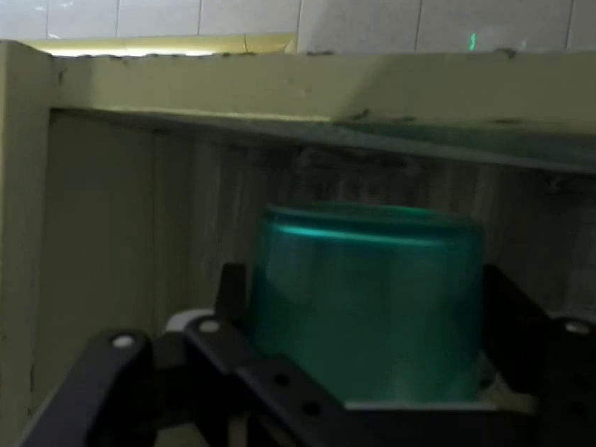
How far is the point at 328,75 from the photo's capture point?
0.164 m

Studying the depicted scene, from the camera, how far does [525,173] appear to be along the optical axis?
324 mm

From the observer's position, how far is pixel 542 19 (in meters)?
0.406

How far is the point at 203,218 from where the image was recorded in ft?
0.977

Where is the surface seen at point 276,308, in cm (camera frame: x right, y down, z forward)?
(-0.7, 2.6, 15.5)

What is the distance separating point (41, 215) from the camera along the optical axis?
209mm

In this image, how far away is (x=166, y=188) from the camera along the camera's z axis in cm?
29.6

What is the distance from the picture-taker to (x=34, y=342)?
21.6 centimetres

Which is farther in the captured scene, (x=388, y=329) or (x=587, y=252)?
(x=587, y=252)

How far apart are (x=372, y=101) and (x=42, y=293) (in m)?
0.161

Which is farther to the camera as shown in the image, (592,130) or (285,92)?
(285,92)

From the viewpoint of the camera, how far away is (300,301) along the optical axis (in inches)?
5.94

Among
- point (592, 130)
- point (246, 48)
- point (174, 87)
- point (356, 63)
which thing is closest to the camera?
point (592, 130)

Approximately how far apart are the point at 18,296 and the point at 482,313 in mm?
175

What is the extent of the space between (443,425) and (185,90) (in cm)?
14.0

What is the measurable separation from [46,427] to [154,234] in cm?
22.2

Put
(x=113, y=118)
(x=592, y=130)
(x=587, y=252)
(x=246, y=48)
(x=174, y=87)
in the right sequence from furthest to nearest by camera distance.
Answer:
(x=246, y=48) → (x=587, y=252) → (x=113, y=118) → (x=174, y=87) → (x=592, y=130)

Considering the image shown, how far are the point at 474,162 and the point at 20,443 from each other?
27.9 cm

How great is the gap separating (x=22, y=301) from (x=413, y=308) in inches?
6.18

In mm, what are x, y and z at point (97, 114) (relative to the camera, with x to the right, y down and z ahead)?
(-86, -47, 217)

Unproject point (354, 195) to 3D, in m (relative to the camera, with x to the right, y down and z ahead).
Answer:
(0.031, -0.015, 0.293)

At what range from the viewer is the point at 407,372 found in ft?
0.479

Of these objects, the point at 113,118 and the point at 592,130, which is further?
the point at 113,118
